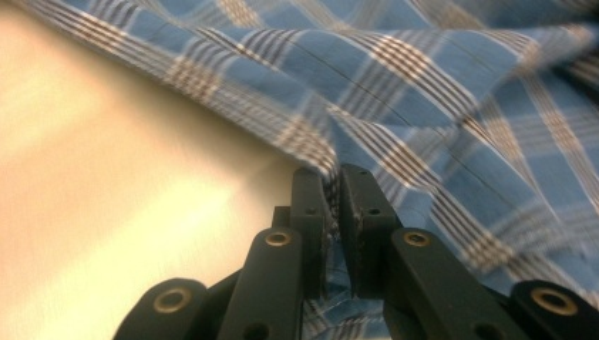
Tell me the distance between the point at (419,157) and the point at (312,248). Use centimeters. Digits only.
8.0
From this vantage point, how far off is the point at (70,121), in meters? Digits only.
0.139
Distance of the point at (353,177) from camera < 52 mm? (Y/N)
N.
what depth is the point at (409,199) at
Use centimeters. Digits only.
12.8
